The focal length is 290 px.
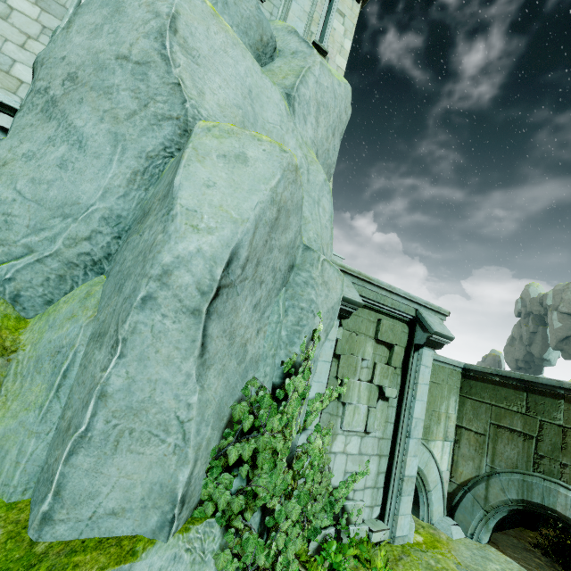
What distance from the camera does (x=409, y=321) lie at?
8.01 meters

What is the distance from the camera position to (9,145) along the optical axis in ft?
12.2

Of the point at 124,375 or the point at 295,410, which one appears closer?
the point at 124,375

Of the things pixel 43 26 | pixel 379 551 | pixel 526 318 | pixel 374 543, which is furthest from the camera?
pixel 526 318

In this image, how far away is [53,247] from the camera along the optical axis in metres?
3.38

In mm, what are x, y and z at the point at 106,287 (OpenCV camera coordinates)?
(-1976, 25, 3154)

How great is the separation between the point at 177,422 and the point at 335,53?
31.9 feet

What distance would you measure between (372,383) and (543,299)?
4904 centimetres

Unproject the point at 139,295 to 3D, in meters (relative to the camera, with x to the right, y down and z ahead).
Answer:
(-1.21, 0.09, 2.38)

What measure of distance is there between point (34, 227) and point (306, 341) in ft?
12.0

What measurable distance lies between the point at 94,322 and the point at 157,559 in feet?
7.36

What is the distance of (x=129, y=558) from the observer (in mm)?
2312

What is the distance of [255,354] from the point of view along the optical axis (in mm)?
3373

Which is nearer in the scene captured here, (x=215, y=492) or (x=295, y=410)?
(x=215, y=492)

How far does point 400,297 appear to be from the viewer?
24.8ft

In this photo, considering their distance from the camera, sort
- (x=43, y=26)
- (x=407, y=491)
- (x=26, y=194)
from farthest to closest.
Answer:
(x=407, y=491) → (x=43, y=26) → (x=26, y=194)

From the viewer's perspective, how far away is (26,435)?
2721mm

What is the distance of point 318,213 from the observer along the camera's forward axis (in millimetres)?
5258

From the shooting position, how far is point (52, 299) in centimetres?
345

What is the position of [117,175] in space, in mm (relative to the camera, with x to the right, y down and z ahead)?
(-2043, -1339, 3469)

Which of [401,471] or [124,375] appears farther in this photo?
[401,471]

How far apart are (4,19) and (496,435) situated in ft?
45.9

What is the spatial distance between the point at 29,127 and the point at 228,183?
3.15 meters
